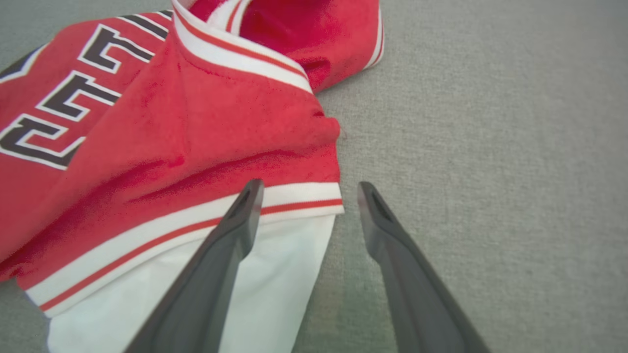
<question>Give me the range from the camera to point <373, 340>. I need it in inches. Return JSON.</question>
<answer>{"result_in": 4.4}</answer>
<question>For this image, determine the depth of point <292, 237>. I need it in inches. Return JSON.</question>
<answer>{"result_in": 5.0}</answer>
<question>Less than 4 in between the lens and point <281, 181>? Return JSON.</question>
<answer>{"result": false}</answer>
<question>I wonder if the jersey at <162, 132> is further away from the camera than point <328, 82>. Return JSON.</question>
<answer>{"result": false}</answer>
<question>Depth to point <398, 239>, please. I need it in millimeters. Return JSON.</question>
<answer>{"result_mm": 76}</answer>
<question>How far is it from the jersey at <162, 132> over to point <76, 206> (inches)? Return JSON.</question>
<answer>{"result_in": 2.0}</answer>
